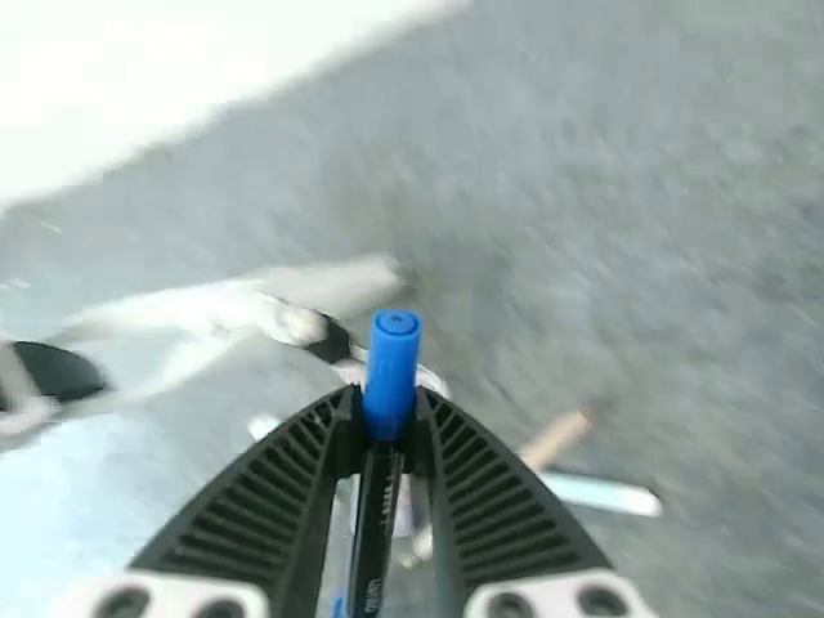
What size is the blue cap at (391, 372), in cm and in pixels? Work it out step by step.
True size ≈ 2.8 cm
Edges: (384, 441), (399, 310)
Apparent size = √((399 - 384)² + (441 - 310)²) = 132 px
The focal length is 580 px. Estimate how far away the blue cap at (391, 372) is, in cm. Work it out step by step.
Depth = focal length × true size / apparent size = 580 × 2.8 / 132 = 12.3 cm
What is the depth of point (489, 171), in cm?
40.0
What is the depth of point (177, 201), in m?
0.545
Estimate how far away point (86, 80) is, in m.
0.464
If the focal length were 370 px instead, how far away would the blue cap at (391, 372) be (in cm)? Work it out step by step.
Depth = focal length × true size / apparent size = 370 × 2.8 / 132 = 7.8 cm
